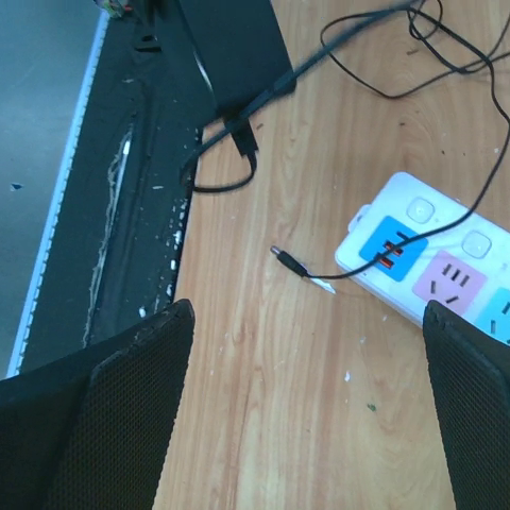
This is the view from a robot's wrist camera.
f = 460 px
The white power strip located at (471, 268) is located 6.5 inches from the end effector's fingertips.
